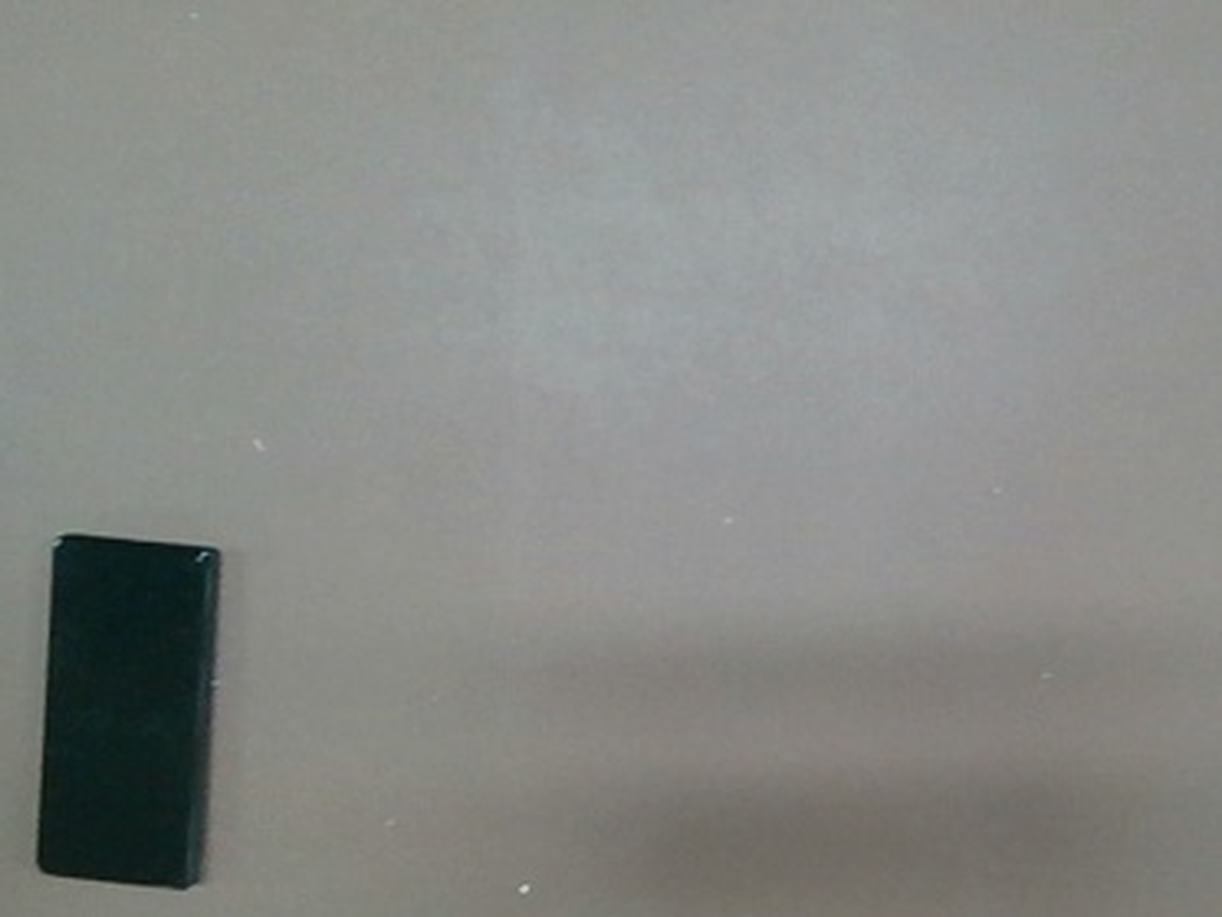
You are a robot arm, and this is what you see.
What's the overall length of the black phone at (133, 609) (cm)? Roughly 15.7 centimeters.
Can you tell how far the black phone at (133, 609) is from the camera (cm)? Roughly 56.6 centimeters.
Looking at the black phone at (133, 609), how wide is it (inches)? Roughly 2.9 inches.
